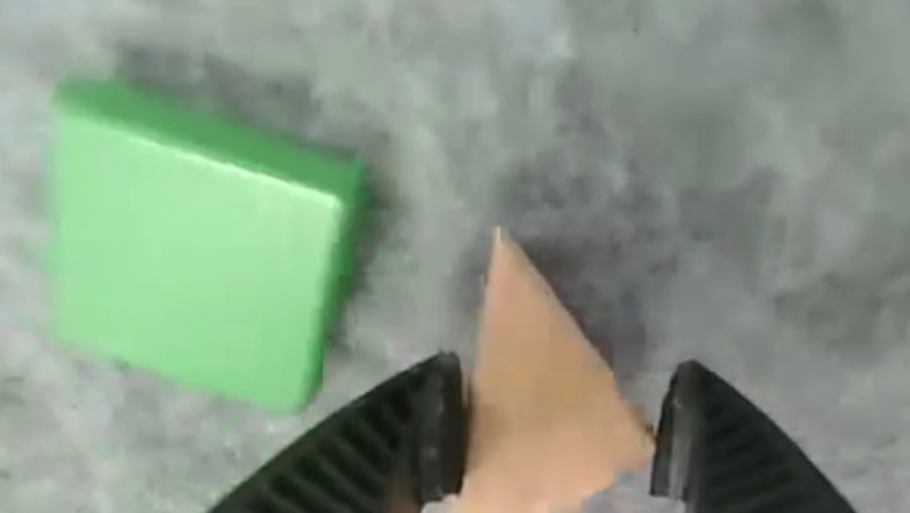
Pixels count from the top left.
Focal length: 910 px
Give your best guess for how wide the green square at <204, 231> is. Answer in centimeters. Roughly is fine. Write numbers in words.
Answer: four centimetres
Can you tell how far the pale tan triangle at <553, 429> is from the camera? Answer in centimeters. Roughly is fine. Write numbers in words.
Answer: twelve centimetres
